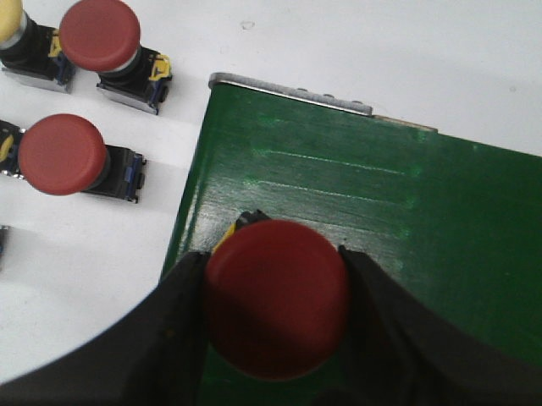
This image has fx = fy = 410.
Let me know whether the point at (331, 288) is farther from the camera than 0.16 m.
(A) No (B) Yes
(A) No
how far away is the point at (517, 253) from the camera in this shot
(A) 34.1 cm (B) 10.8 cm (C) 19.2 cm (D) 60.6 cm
(C) 19.2 cm
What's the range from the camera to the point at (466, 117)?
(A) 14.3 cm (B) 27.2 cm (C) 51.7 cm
(B) 27.2 cm
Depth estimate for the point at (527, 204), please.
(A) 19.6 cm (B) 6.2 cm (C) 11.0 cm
(A) 19.6 cm
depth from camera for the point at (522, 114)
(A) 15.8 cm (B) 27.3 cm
(B) 27.3 cm
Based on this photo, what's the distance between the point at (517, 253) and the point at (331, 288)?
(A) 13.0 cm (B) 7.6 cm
(A) 13.0 cm
